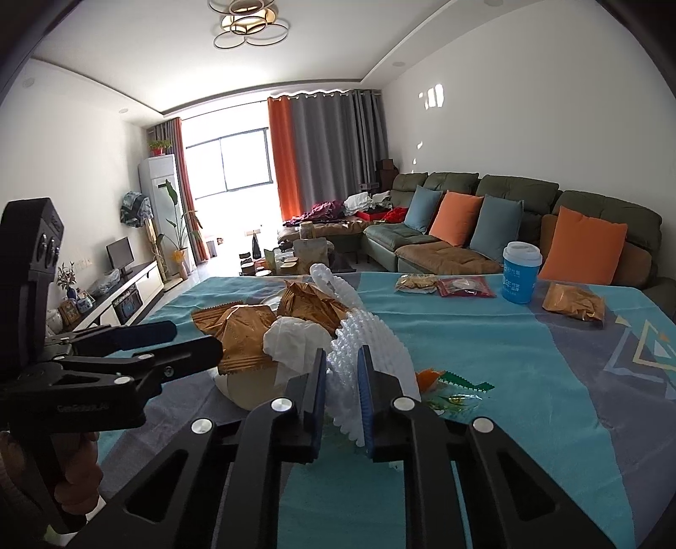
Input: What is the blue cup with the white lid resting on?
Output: It is resting on the table covered with a teal and grey cloth.
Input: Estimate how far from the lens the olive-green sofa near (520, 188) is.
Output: About 129.4 cm
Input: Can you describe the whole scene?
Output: This is a bright living room with a long sofa along the right wall and a large window with grey and orange curtains at the back. In front is a cloth-covered table with wrappers, bubble wrap, packets and a cup, and black gripper jaws reach in from the bottom edge.
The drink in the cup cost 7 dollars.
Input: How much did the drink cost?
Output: The drink cost 7 dollars.
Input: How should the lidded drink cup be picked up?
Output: Grip it gently around the middle and keep it upright, since it could be squashed or may hold liquid.
